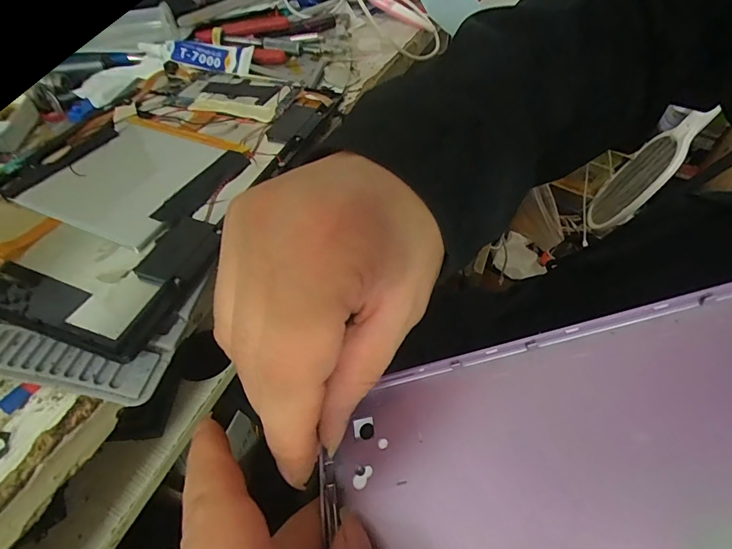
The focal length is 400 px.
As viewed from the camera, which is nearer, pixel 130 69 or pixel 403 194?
pixel 403 194

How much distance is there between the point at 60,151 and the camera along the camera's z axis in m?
0.26

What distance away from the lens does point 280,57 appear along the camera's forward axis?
368 mm

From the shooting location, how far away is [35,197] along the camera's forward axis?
0.23m

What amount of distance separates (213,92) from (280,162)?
0.335ft

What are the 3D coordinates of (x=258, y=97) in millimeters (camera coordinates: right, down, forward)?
(-79, -131, 296)

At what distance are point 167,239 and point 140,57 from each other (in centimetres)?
26.4

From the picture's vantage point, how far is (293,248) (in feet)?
0.38

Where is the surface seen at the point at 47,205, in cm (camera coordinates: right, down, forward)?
(-17.6, -3.8, 22.2)

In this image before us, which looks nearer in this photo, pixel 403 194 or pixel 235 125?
pixel 403 194

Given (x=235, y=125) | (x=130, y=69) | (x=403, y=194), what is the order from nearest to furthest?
(x=403, y=194), (x=235, y=125), (x=130, y=69)

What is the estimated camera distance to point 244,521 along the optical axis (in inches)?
4.21

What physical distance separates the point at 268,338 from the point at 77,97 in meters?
0.33

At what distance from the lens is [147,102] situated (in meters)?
0.30

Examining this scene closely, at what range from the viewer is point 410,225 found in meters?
0.13

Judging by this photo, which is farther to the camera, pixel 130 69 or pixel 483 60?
pixel 130 69

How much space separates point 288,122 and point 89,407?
20.3 centimetres

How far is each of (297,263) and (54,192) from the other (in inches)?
7.85

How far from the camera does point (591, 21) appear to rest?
224mm

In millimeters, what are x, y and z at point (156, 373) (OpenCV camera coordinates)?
(-92, 43, 176)

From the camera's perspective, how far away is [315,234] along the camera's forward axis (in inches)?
4.40

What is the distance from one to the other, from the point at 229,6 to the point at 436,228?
0.40 metres

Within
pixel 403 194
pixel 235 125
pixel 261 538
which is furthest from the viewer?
pixel 235 125
